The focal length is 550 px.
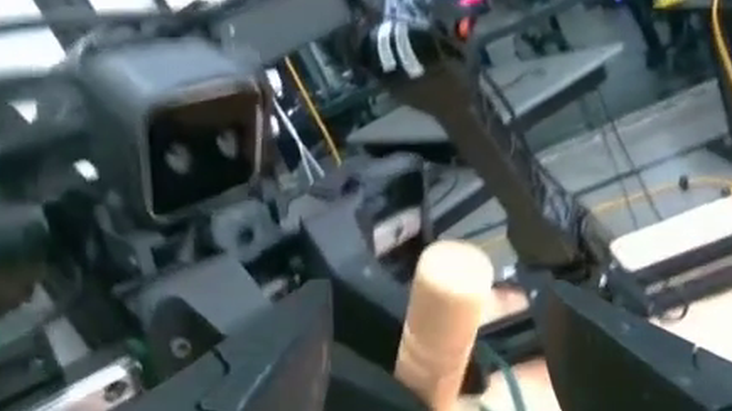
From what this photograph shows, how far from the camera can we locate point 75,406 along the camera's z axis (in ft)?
0.49

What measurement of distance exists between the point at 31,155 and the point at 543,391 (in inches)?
20.86

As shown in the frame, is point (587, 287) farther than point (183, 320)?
Yes

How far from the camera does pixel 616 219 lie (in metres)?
2.44

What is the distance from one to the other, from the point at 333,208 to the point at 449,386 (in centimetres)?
8.7

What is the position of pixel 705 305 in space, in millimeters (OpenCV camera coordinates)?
(371, 110, 575)

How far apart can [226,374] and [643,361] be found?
53 mm

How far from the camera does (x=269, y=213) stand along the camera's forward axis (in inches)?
7.71

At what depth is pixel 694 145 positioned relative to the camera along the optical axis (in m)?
2.73

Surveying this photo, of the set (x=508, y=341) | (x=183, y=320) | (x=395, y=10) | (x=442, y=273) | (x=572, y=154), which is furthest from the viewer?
(x=572, y=154)

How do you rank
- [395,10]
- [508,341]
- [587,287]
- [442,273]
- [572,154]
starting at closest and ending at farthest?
[442,273] → [395,10] → [587,287] → [508,341] → [572,154]

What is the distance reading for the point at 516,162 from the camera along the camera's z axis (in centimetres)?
50.9

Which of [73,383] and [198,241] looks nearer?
[73,383]

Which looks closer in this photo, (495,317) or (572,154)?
(495,317)

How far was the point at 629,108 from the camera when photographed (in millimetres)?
3581

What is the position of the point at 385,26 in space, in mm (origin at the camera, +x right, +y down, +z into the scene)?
(15, -131, 397)

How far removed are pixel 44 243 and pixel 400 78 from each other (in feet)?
0.99

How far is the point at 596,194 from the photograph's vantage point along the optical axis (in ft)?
9.02

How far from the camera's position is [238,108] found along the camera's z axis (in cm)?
17.9

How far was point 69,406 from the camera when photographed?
0.15 m

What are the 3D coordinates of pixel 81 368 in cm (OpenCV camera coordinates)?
(-8.3, 4.8, 16.2)

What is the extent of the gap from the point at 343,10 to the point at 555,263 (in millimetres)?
354

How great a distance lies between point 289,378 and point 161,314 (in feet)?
0.32
